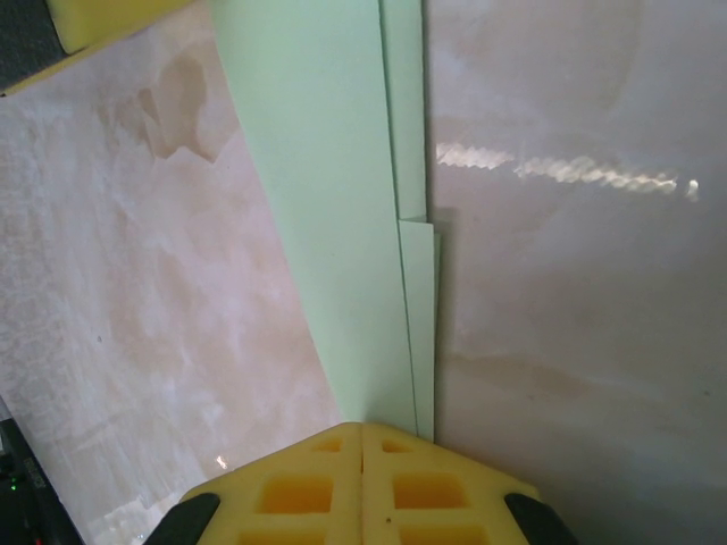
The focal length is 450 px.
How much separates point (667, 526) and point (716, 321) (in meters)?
0.03

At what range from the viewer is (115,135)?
149 millimetres

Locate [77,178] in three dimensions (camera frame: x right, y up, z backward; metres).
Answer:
(-0.117, 0.040, -0.181)

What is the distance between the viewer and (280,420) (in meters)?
0.11

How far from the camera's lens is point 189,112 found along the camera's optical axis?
0.382ft

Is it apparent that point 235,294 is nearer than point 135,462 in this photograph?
Yes

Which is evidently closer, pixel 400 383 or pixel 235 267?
pixel 400 383

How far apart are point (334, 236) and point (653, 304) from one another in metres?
0.05

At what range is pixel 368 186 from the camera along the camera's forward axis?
0.08m

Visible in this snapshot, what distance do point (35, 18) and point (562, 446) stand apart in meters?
0.10

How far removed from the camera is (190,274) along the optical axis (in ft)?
0.42

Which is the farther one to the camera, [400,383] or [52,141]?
[52,141]

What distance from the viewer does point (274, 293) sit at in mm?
104

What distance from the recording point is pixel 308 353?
0.325 ft

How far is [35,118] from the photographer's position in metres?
0.20

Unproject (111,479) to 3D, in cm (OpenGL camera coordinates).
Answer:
(-12.4, -10.0, -21.8)

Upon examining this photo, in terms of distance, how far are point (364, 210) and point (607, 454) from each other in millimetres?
52
